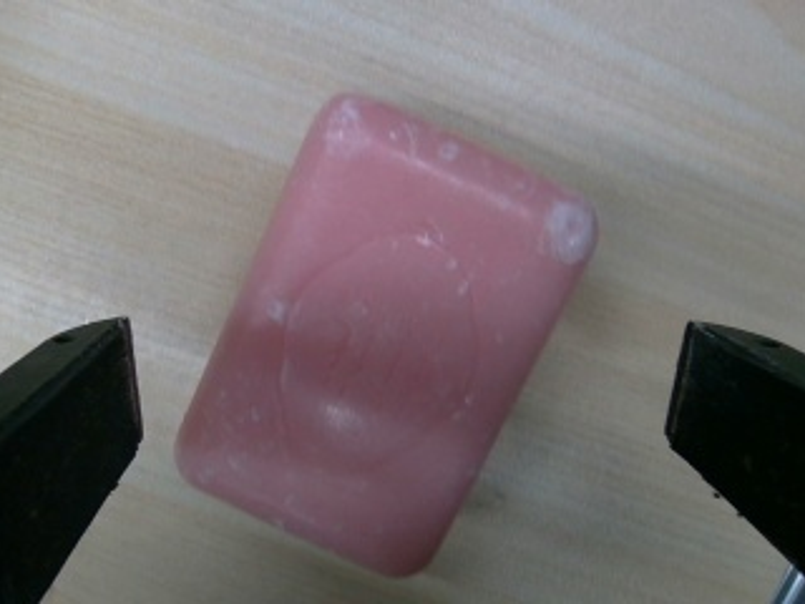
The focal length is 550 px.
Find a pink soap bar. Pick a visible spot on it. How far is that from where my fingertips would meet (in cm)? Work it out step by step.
Where the fingertips would meet: pixel (394, 333), depth ≈ 11.2 cm
Pink soap bar: pixel (386, 333), depth ≈ 9.3 cm
Ahead = object depth - fingertip depth = 9.3 - 11.2 = -1.9 cm
Right of the fingertips ≈ -0.3 cm
Down from the fingertips ≈ -0.1 cm
Distance = √(ahead² + right² + down²) = √((-1.9)² + (-0.3)² + (-0.1)²) = 1.9 cm
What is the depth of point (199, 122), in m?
0.120
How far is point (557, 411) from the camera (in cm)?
12.4
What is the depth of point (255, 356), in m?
0.095
